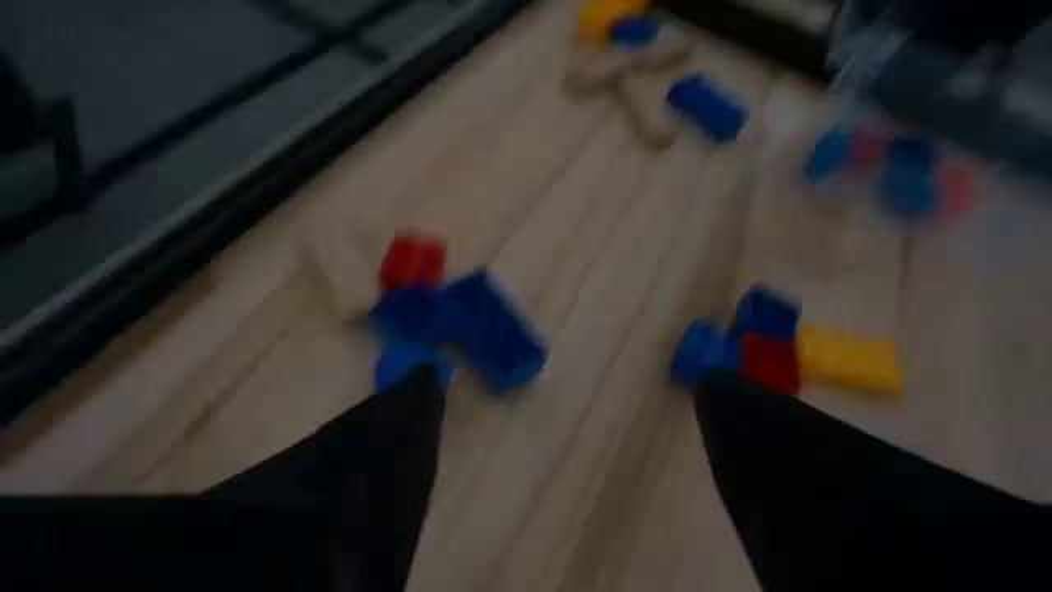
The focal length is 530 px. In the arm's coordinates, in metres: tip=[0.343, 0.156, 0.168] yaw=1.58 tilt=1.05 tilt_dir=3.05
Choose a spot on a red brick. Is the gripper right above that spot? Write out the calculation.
Red brick: at (411, 260)
Going straight down, the gripper lands at: (490, 576)
Gap right in the image ≈ -0.055 m
Gap up in the image ≈ 0.154 m
Image right, in the arm's axes = (cos(yaw), sin(yaw)) = (cos(1.58), sin(1.58)) = (-0.009, 1.000)
Image up, in the arm's axes = (-sin(yaw), cos(yaw)) = (-1.000, -0.009)
Move = gap right × image right + gap up × image up = -0.055 × (-0.009, 1.000) + 0.154 × (-1.000, -0.009) = (-0.154, -0.056) m
New position = tip + move = (0.343, 0.156) + (-0.154, -0.056) = (0.189, 0.100) m
Length of the move = √((-0.154)² + (-0.056)²) = 0.164 m
Lined up (within 0.02 m)? 0.164 ≥ 0.02, so no
